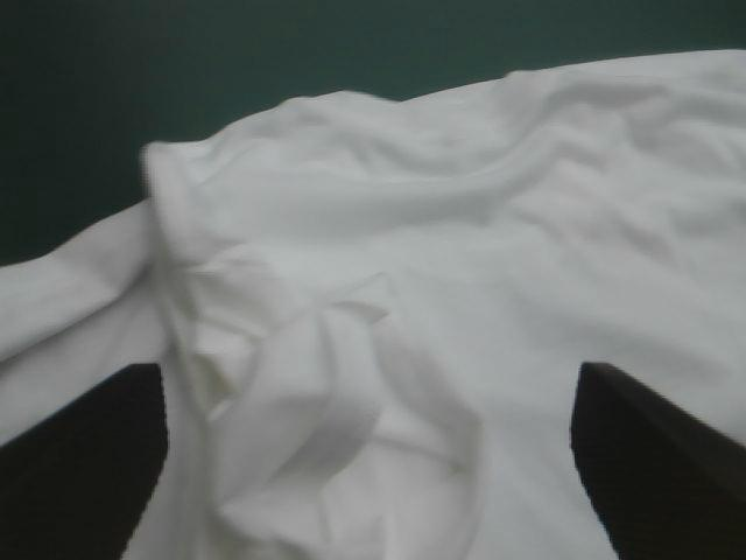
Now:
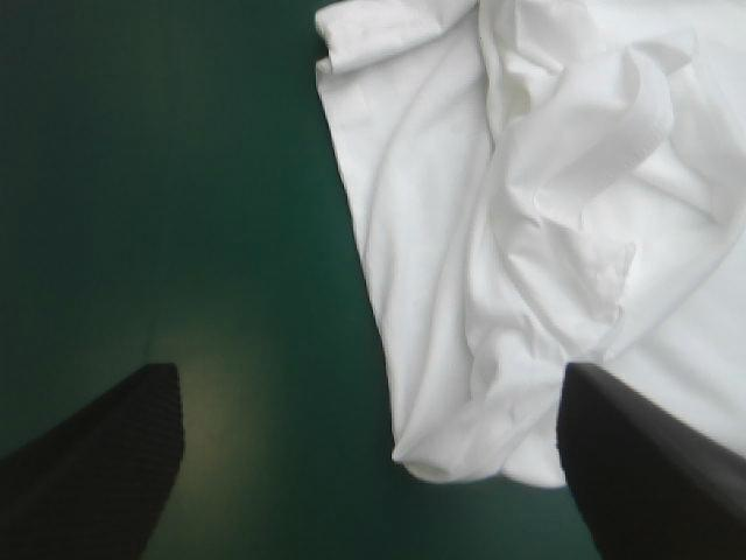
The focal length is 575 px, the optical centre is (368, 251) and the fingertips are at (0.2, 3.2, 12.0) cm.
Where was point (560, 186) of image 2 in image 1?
[284, 484]
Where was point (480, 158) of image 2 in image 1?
[192, 442]
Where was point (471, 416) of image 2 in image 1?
out of view
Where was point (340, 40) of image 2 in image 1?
out of view
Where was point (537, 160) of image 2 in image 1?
[248, 465]
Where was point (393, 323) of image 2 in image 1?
out of view
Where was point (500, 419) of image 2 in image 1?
out of view
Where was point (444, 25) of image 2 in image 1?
[118, 288]
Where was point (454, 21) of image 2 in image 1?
[130, 282]
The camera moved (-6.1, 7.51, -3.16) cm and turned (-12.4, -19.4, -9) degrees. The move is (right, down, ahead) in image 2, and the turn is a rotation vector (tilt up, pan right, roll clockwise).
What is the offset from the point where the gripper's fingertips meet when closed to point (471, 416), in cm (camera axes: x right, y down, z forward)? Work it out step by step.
In image 1: out of view, so can't triangulate
Depth by eye ≈ 25.7 cm
Right of the camera = (x − centre x) × depth ÷ focal length = (471 − 368) × 25.7 ÷ 575 = 4.6 cm
Down from the camera = (y − centre y) × depth ÷ focal length = (416 − 251) × 25.7 ÷ 575 = 7.4 cm
From the fingertips = (right, down, depth) − fingertips = (4.6, 7.4, 25.7) − (0.2, 3.2, 12.0) = (4.4, 4.2, 13.7) cm
Would the fingertips close on that exact spot? no
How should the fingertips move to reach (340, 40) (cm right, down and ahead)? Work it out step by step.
In image 1: out of view, so can't triangulate
Depth by eye ≈ 30.8 cm
Right of the camera = (x − centre x) × depth ÷ focal length = (340 − 368) × 30.8 ÷ 575 = -1.5 cm
Down from the camera = (y − centre y) × depth ÷ focal length = (40 − 251) × 30.8 ÷ 575 = -11.3 cm
From the fingertips = (right, down, depth) − fingertips = (-1.5, -11.3, 30.8) − (0.2, 3.2, 12.0) = (-1.7, -14.5, 18.8) cm
Would the fingertips close on that exact spot? no
